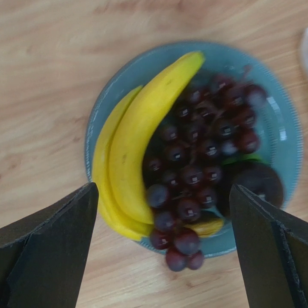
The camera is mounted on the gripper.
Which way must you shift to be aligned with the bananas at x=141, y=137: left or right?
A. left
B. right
A.
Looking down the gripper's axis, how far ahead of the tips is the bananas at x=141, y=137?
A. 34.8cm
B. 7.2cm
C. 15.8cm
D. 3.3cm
B.
